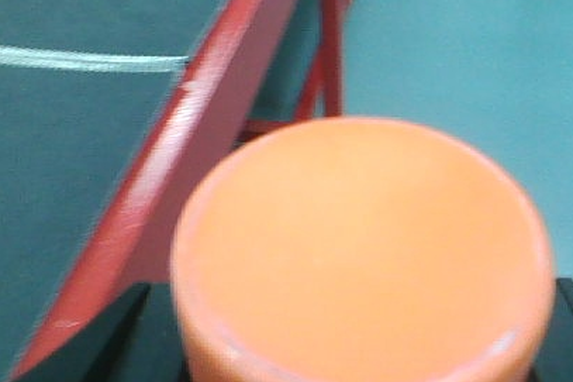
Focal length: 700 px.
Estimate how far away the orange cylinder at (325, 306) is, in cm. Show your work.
Actual size ≈ 4.5 cm
Edge pixels: (175, 306), (551, 306)
Size in pixels = 551 - 175 = 376 px
Distance from the camera = focal length * actual size / size in pixels = 700 * 4.5 / 376 = 8.4 cm
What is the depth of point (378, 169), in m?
0.099
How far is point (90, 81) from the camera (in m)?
0.669
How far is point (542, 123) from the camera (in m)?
1.720
